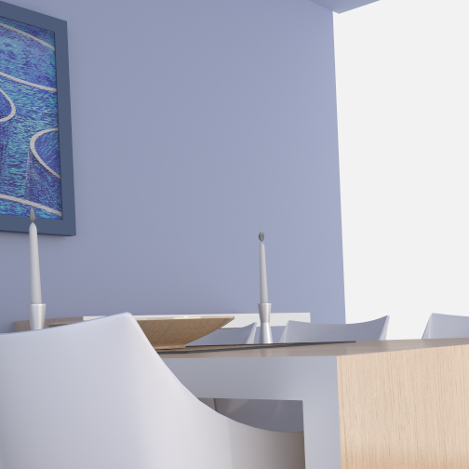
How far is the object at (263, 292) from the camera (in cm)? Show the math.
Endpoints: (263, 233), (265, 344)
True size ≈ 33.7 cm
Size in the image = √((265 − 263)² + (344 − 233)²) = 111 px
Focal length ≈ 830 px
Distance from the camera = focal length × true size ÷ size in the image = 830 × 33.7 ÷ 111 = 252.0 cm
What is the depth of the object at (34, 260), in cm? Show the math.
Endpoints: (34, 208), (34, 330)
True size ≈ 27.9 cm
Size in the image = 330 − 208 = 122 px
Distance from the camera = focal length × true size ÷ size in the image = 830 × 27.9 ÷ 122 = 189.8 cm
